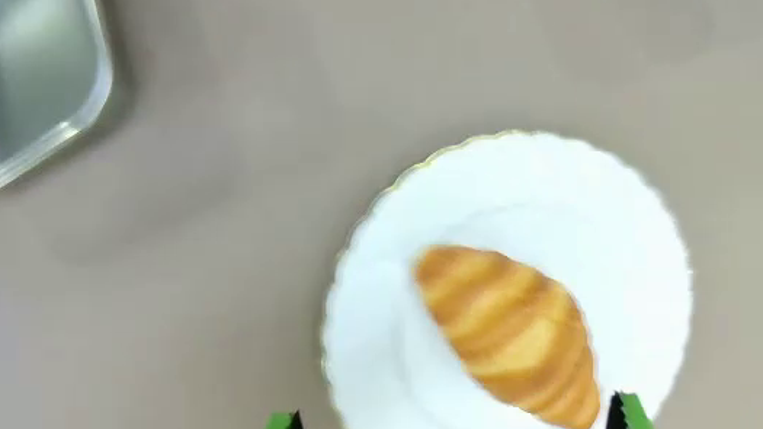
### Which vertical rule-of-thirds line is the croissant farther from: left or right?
left

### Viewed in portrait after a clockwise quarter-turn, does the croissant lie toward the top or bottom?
bottom

